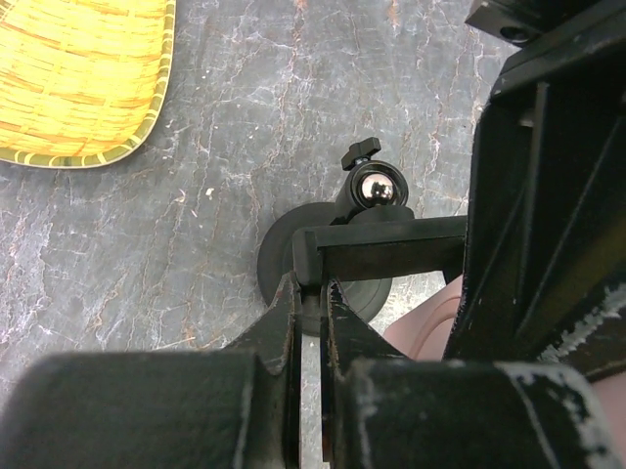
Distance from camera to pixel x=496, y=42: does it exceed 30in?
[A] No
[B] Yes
A
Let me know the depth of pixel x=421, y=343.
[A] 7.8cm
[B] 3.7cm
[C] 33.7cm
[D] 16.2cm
D
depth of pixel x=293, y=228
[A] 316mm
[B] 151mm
A
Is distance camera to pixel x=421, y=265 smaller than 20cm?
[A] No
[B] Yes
B
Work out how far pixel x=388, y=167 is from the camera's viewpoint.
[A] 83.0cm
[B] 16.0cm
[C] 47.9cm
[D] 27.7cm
B
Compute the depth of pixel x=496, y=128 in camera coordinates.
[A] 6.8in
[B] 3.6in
B
